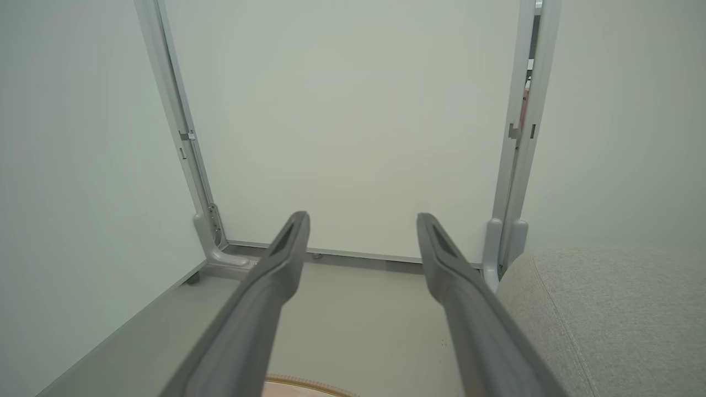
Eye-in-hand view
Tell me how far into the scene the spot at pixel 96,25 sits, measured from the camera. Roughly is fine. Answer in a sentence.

Measured from the camera, the spot at pixel 96,25 is 58 cm away.

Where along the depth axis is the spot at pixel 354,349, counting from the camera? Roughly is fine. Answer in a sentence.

Looking through the camera, the spot at pixel 354,349 is about 67 cm away.

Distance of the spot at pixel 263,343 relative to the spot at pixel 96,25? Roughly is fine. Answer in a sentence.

The straight-line distance between the spot at pixel 96,25 and the spot at pixel 263,343 is 87 cm.

